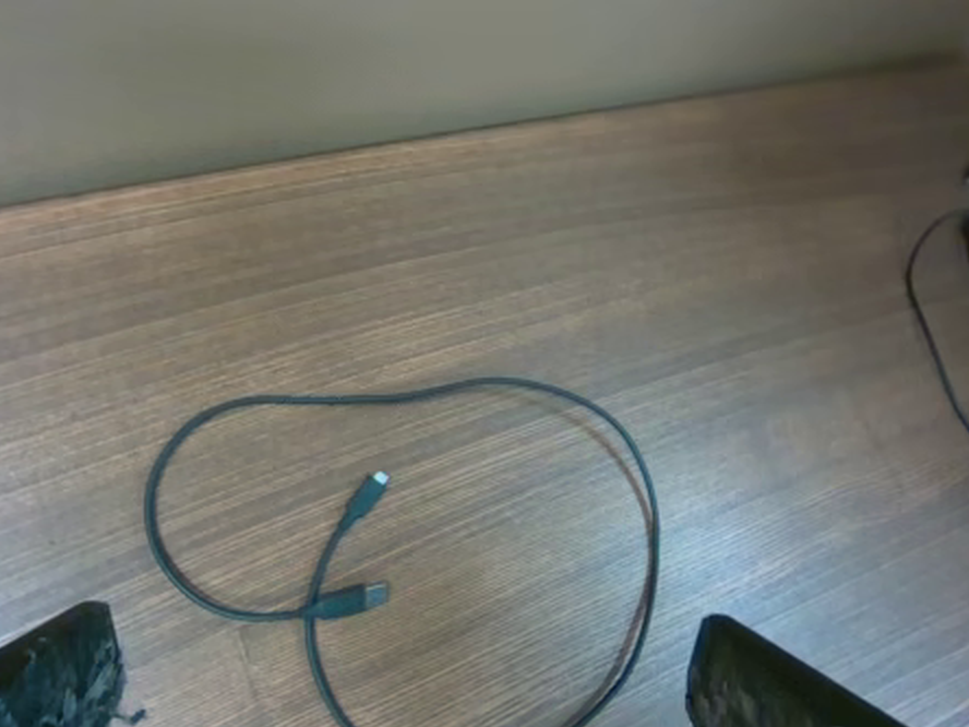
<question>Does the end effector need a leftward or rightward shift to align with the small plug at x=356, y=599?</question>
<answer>left</answer>
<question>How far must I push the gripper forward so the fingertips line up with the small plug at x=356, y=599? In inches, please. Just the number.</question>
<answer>8.7</answer>
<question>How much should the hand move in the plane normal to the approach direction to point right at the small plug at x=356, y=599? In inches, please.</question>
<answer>left: 1.2 / down: 7.5</answer>
